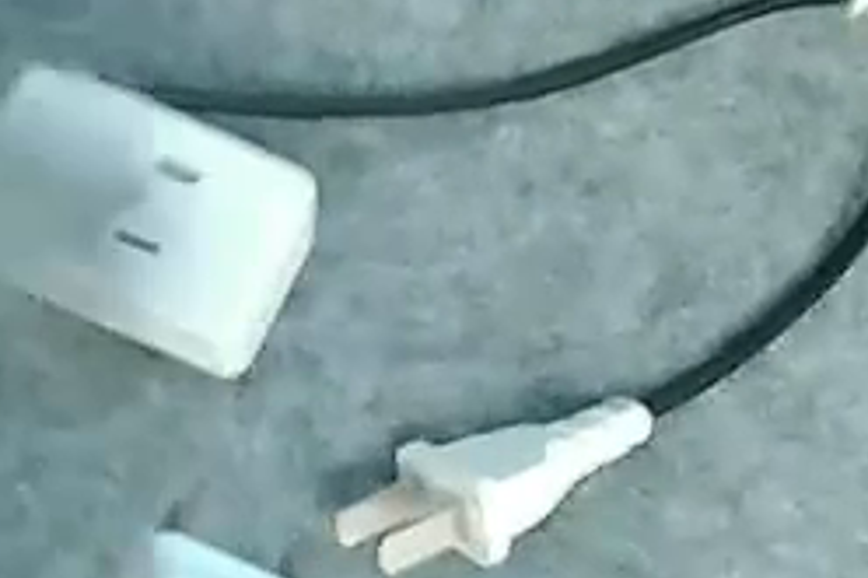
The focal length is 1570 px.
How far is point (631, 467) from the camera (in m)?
0.26
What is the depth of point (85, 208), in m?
0.23
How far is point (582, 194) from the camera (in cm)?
26.4
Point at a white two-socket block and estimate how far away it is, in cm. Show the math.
Location: (194, 264)
Edges: (74, 314), (165, 106)
Apparent size = sqrt((165 - 74)^2 + (314 - 106)^2) = 227 px
Physical size: about 3.4 cm
Depth = focal length * physical size / apparent size = 1570 * 3.4 / 227 = 23.5 cm
